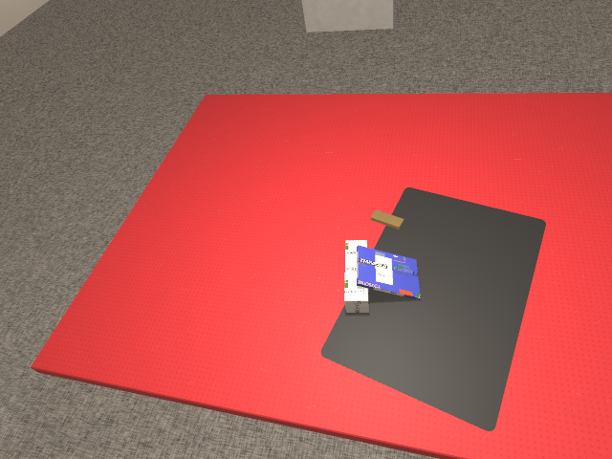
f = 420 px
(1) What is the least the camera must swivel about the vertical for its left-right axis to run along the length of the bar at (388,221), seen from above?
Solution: 32 deg
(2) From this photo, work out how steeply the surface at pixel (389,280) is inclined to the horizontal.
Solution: 26 deg
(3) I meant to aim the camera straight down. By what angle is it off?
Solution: 41 deg
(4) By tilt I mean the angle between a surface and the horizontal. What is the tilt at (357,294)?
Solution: 0 deg
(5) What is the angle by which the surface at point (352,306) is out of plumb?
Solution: 0 deg
